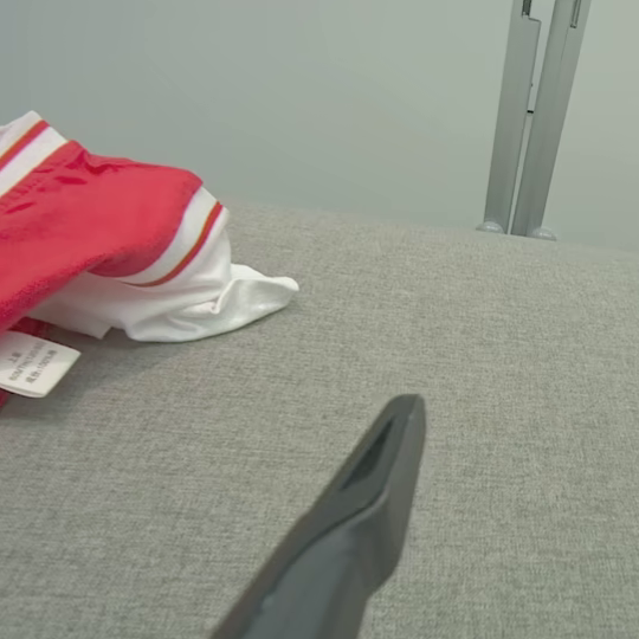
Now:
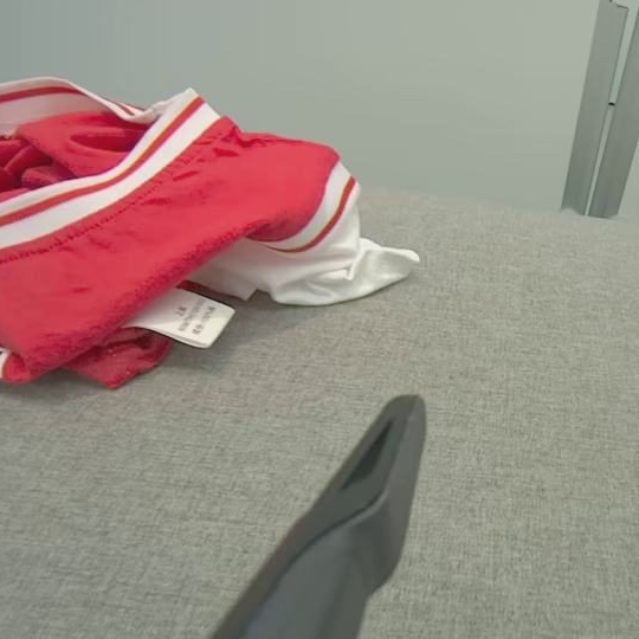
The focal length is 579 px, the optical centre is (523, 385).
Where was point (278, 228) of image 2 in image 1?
[124, 263]
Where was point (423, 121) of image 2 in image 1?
[336, 133]
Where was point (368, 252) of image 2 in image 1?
[239, 282]
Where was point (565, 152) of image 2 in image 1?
[484, 164]
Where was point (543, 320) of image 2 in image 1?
[433, 348]
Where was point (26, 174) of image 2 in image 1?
out of view
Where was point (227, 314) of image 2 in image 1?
[71, 357]
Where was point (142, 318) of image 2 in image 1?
out of view
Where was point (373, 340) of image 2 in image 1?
[242, 377]
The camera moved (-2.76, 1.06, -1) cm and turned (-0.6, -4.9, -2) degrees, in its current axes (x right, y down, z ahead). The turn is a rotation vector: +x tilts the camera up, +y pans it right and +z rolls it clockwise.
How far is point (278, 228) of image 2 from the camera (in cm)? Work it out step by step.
In image 1: (124, 263)
Lens distortion: too large to triangulate
Estimated depth ≈ 22.6 cm
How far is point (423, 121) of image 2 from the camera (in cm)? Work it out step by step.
In image 1: (336, 133)
Lens distortion: small
Corrected for the turn = (336, 133) rotated by (0.6, 4.9, 2) degrees = (397, 126)
Shift in x = 397 - 423 = -26 px
Pixels from centre = 397 - 523 = -126 px
Depth = (focal length × move right - pixels from centre × move ahead) / shift = (579 × (-2.76) - (-126) × (-1)) / (-26) = (-1598.04 - 126) / (-26) = -1724.04 / (-26) = 66.3 cm
